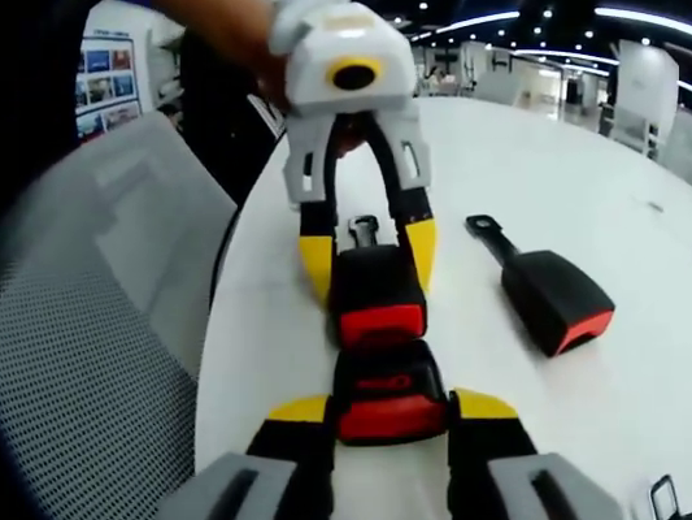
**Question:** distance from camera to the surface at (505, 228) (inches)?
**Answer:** 8.8 in

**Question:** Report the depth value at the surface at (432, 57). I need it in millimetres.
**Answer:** 4624 mm

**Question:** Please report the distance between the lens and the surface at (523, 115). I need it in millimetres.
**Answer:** 824 mm

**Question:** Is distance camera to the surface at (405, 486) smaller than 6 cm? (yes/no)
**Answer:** no

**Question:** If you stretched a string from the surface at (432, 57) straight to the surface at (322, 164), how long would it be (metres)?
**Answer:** 6.531 m

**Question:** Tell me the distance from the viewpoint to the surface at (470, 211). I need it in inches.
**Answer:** 10.1 in

